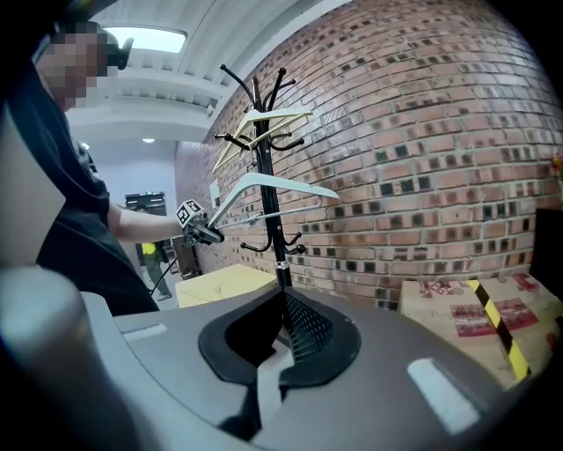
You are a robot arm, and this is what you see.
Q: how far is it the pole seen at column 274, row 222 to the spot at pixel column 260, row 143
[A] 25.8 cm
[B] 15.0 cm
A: A
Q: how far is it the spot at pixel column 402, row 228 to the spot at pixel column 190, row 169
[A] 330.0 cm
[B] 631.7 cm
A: A
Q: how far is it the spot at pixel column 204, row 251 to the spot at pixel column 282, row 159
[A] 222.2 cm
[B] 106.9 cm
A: A
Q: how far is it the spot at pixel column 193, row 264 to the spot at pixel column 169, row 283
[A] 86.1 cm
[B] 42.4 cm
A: A
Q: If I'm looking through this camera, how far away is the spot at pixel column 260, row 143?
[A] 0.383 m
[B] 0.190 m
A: A
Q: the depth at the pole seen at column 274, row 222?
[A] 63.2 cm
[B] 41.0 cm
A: B
